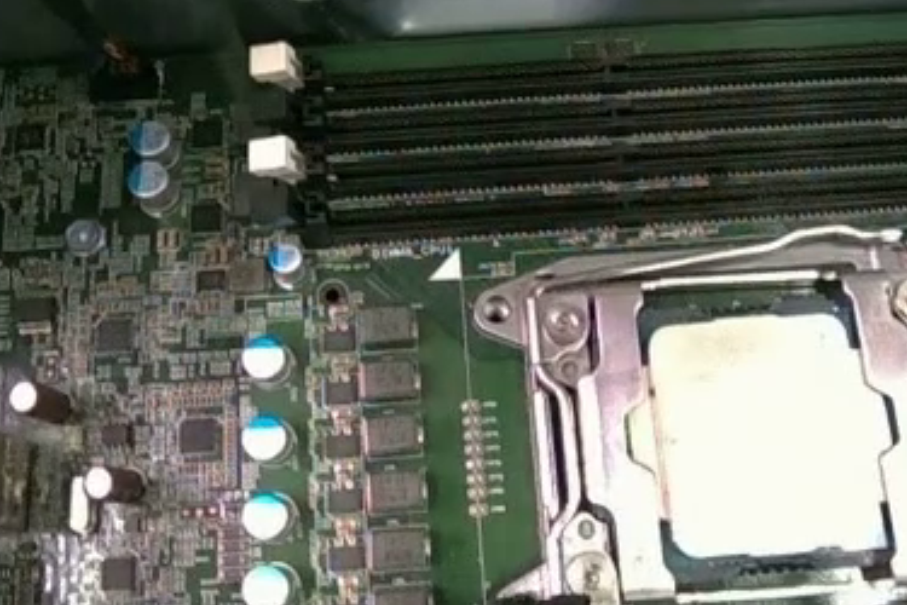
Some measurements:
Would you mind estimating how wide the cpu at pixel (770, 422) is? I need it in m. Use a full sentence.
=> The cpu at pixel (770, 422) has a width of 0.050 m.
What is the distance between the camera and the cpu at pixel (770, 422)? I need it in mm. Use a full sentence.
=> The cpu at pixel (770, 422) has a depth from the camera of 179 mm.
